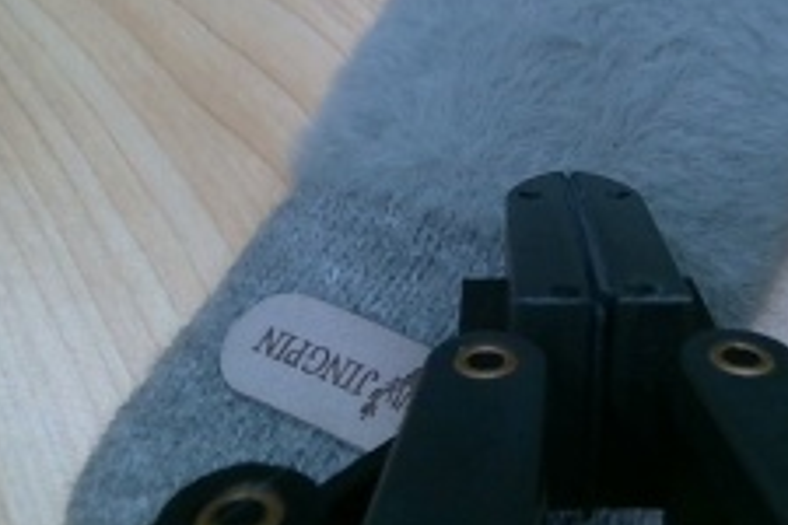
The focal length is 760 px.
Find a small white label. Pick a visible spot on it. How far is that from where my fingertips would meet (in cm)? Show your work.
Where the fingertips would meet: pixel (563, 225), depth ≈ 11.2 cm
Small white label: pixel (323, 369), depth ≈ 10.5 cm
Ahead = object depth − fingertip depth = 10.5 − 11.2 = -0.7 cm
Right of the fingertips ≈ -3.4 cm
Down from the fingertips ≈ 1.9 cm
Total distance = √(ahead² + right² + down²) = √((-0.7)² + (-3.4)² + 1.9²) = 4.0 cm
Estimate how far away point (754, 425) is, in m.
0.06
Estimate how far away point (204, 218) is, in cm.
15.7
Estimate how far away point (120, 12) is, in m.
0.19
